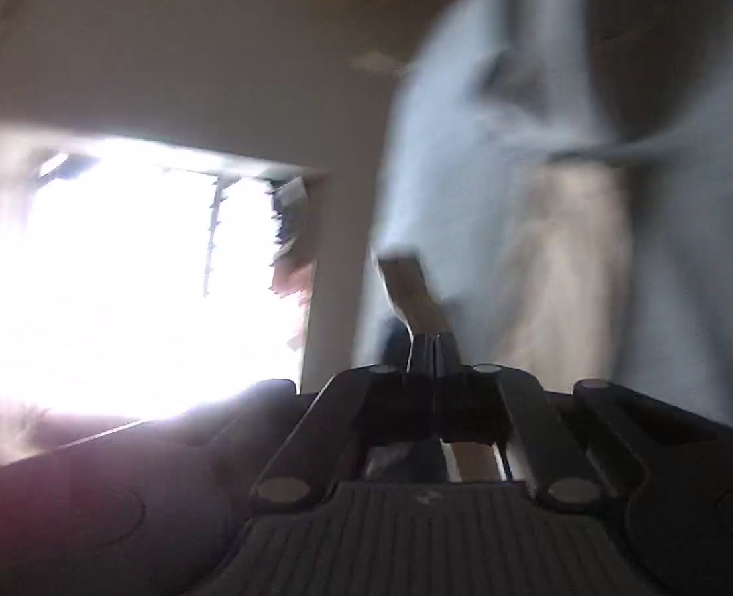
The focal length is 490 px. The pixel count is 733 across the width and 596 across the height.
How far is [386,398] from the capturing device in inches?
3.90

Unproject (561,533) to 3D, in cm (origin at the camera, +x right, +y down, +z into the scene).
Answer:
(2.3, 2.9, 5.2)

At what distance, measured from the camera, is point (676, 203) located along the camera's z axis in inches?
9.99

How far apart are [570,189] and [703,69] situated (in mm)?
151

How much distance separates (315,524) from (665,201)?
298 mm

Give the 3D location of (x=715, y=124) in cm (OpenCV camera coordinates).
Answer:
(20.0, -9.8, 21.9)

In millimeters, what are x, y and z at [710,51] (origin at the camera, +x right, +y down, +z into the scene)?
(206, -148, 217)

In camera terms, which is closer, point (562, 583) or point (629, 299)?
point (562, 583)

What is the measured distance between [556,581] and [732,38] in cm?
30.3

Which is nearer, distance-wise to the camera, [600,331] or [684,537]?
[684,537]

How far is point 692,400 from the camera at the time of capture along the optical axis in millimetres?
232

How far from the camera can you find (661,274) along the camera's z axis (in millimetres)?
267

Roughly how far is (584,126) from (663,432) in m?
0.304

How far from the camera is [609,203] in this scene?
0.319 meters

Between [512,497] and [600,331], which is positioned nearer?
[512,497]

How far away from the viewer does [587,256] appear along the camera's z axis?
0.344 meters

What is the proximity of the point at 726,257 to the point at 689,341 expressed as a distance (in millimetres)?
54

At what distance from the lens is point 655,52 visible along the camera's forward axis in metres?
0.267

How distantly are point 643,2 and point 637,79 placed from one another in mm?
62

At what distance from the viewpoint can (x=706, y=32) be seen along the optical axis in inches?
8.55

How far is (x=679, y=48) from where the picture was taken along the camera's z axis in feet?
0.797
